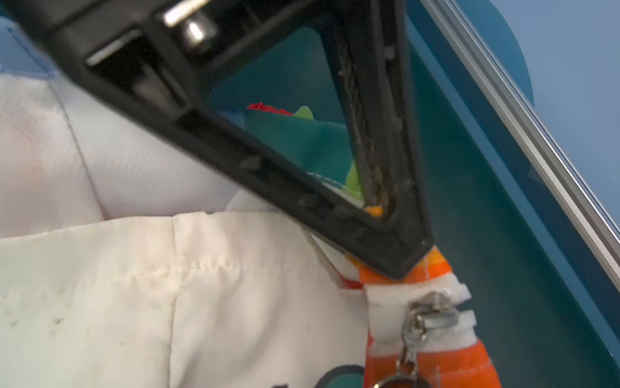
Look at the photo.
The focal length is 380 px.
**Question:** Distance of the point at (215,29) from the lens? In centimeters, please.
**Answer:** 6.9 centimeters

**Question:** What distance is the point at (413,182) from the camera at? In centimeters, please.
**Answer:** 9.4 centimeters

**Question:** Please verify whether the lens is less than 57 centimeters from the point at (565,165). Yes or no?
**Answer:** Yes

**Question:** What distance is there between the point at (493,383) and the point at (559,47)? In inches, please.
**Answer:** 18.7 inches

